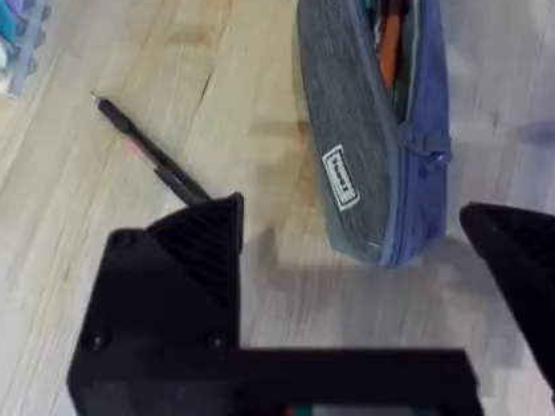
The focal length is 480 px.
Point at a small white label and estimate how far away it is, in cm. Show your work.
Position in the image: (347, 196)
Endpoints: (330, 150), (350, 206)
Apparent span = sqrt((350 - 330)^2 + (206 - 150)^2) = 59 px
Actual span ≈ 3.7 cm
Distance = focal length * actual span / apparent span = 480 * 3.7 / 59 = 30.1 cm
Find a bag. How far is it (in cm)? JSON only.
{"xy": [379, 129], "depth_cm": 25.3}
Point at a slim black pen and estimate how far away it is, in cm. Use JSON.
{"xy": [171, 172], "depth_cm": 35.7}
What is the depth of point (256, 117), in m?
0.365
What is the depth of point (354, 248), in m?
0.298
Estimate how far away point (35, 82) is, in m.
0.411
